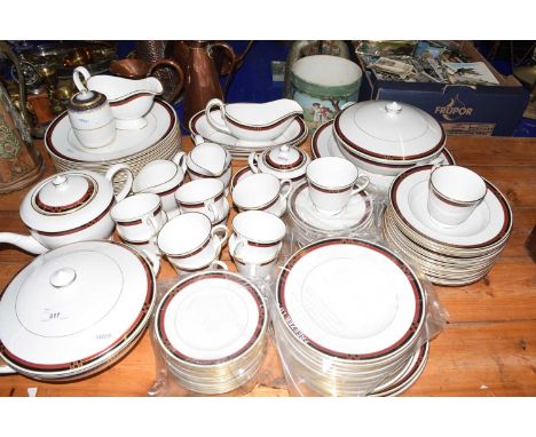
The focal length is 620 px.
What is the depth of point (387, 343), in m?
0.96
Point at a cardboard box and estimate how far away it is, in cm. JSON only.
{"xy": [458, 101], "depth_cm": 142.5}
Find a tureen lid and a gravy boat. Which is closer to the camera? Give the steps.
Tureen lid: at (389, 130), depth ≈ 117.1 cm
Gravy boat: at (254, 118), depth ≈ 131.1 cm
Comparison: 117.1 < 131.1
Answer: tureen lid
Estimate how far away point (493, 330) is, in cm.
107.6
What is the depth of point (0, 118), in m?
1.19
